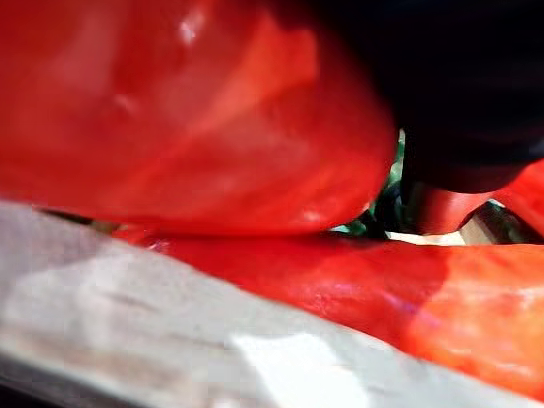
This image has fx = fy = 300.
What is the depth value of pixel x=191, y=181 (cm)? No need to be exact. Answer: 7 cm
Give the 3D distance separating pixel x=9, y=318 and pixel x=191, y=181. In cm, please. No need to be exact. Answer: 5 cm
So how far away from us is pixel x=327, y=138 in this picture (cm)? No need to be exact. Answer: 8 cm
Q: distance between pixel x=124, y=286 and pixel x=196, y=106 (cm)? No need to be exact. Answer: 5 cm
